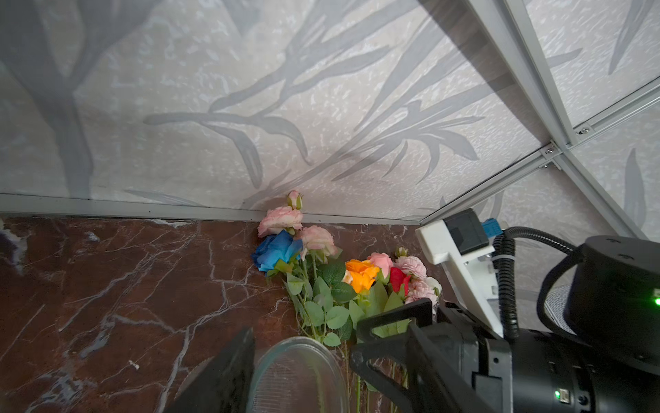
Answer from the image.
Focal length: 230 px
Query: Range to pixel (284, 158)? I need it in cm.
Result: 34.9 cm from the camera.
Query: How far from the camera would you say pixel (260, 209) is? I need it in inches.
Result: Somewhere near 17.1 in.
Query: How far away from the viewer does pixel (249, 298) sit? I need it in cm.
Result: I'd estimate 33.4 cm.
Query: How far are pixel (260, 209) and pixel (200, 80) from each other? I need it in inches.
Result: Roughly 9.6 in in a straight line.
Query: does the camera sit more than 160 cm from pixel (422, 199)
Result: Nope.
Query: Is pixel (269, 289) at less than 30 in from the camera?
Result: Yep.
